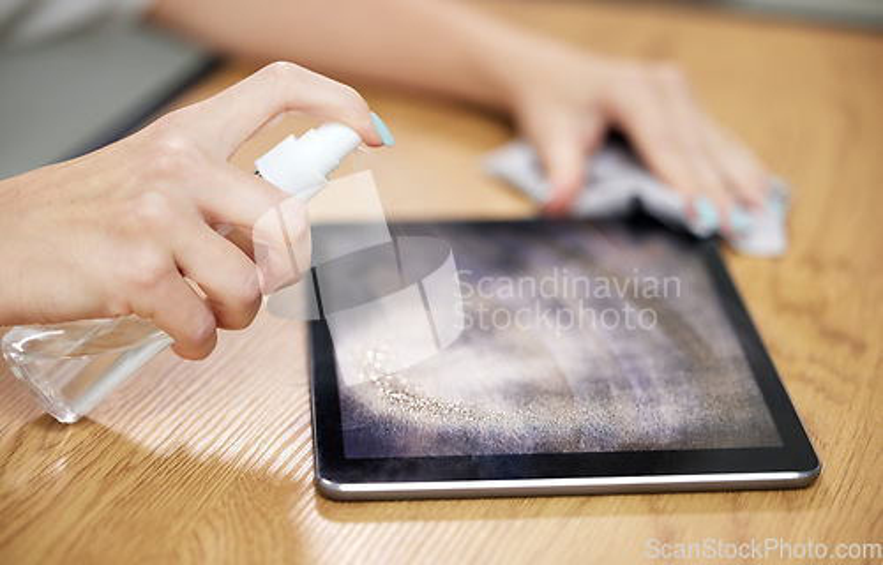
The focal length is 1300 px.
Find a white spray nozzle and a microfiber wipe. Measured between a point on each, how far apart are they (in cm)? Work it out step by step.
White spray nozzle: at (308, 159), depth ~ 53.2 cm
Microfiber wipe: at (638, 189), depth ~ 73.9 cm
Difference in the image plane ~ 16.7 cm
Depth difference = 73.9 - 53.2 = 20.7 cm
Total distance = sqrt(difference in the image plane**2 + depth difference**2) = sqrt(16.7**2 + 20.7**2) = 26.6 cm
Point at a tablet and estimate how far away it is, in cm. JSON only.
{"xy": [560, 375], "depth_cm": 59.3}
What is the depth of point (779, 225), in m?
0.736
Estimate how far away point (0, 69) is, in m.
0.784
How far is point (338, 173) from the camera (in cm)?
54.4
